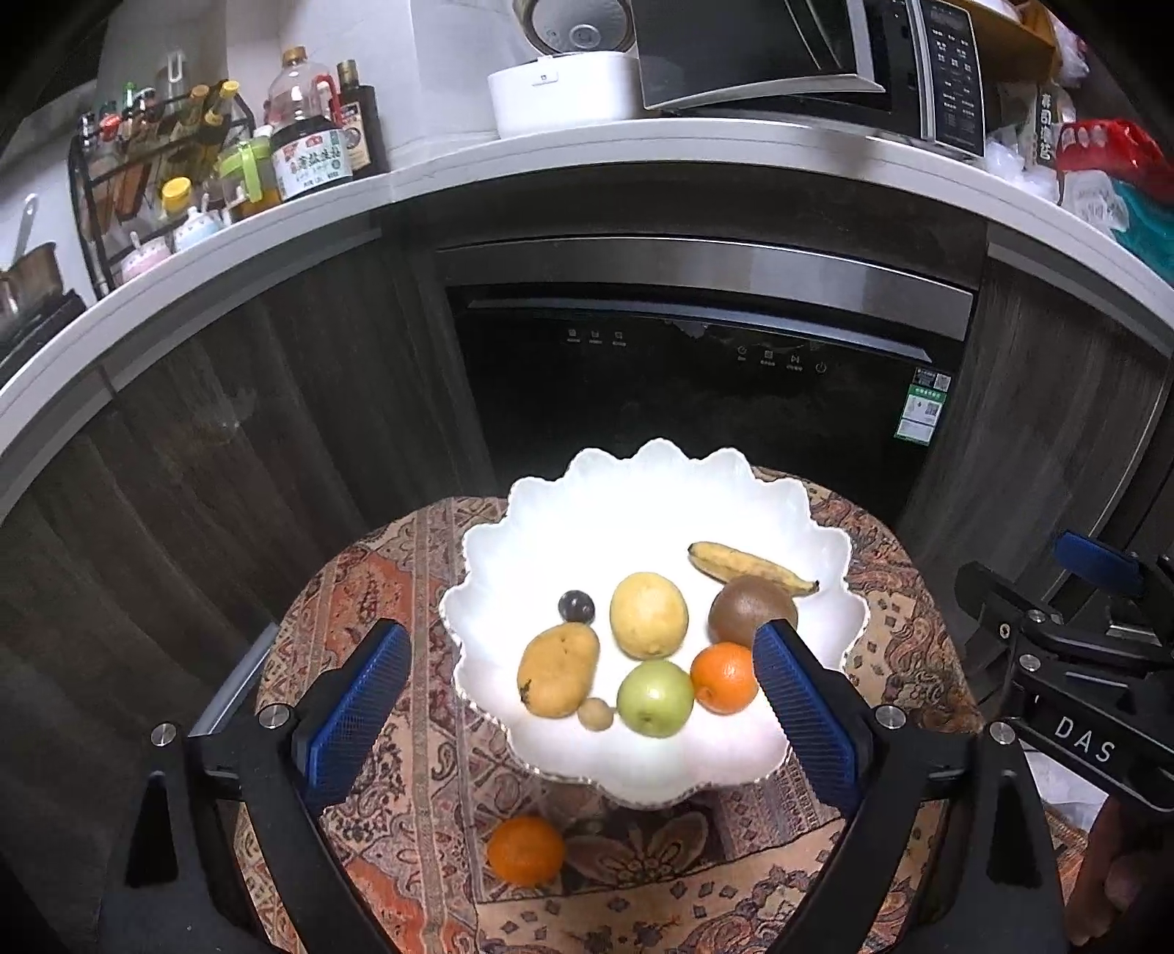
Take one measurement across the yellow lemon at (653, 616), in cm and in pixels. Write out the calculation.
Physical span ≈ 5.2 cm
Edges: (610, 616), (688, 616)
Span in pixels = 688 - 610 = 78 px
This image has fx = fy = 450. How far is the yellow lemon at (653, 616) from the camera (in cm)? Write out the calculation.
Distance from the camera = focal length · physical span / span in pixels = 450 · 5.2 / 78 = 30.0 cm
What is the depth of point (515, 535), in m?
0.353
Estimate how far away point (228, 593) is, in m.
0.360
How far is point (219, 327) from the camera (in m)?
0.295
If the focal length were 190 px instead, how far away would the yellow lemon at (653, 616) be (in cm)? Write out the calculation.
Distance from the camera = focal length · physical span / span in pixels = 190 · 5.2 / 78 = 12.7 cm
